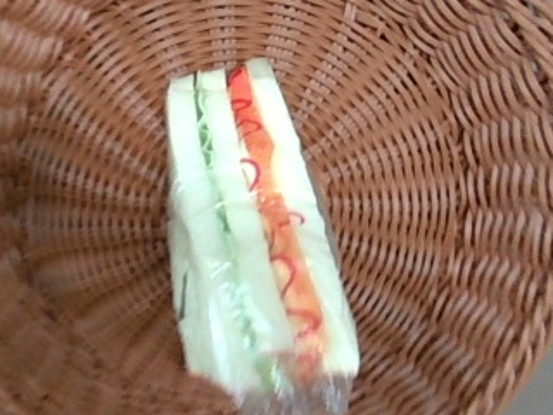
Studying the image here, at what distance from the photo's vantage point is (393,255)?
336mm

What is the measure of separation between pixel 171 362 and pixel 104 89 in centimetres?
13.8

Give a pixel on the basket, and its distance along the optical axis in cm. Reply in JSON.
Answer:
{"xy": [23, 85], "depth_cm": 29.2}

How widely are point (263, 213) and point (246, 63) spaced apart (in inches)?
3.76

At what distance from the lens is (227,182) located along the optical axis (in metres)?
0.256

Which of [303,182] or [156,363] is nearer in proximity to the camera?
[303,182]

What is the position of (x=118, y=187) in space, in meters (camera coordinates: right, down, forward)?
(-0.077, -0.010, 0.318)

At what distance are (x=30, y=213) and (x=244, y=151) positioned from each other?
11.9cm

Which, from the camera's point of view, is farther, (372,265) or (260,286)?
(372,265)

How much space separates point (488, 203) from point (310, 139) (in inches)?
3.41

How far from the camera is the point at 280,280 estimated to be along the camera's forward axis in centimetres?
23.2

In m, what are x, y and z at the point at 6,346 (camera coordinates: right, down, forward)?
(-0.125, 0.064, 0.292)

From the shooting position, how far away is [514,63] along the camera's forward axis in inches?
11.74

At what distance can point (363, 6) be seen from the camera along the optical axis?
312 millimetres

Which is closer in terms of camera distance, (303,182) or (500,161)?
(303,182)

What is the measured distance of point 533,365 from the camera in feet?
1.019

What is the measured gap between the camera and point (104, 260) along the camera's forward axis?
0.322 metres

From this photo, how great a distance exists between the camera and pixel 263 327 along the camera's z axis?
222 mm
